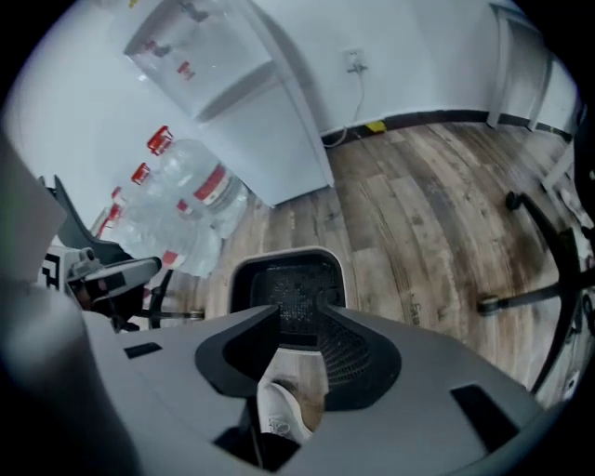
- What's the depth to the spot at <375, 128>? Tell me briefly.
- The distance between the lens and the spot at <375, 128> is 0.522 m.
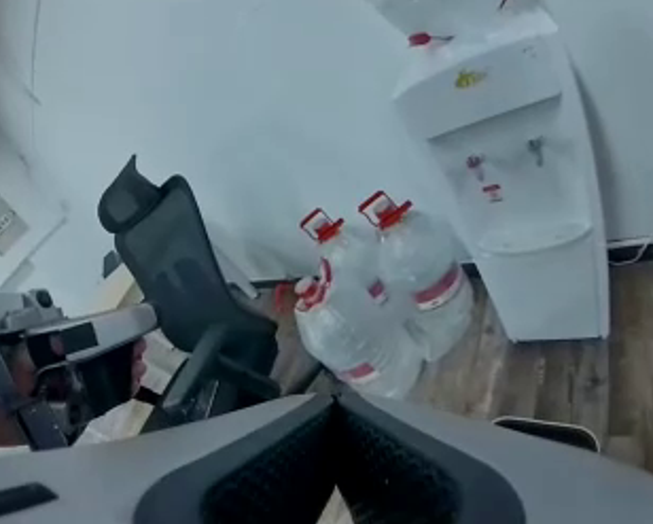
- What's the depth to the spot at <456, 336>? Tell me briefly.
- The distance between the lens and the spot at <456, 336> is 1.061 m.
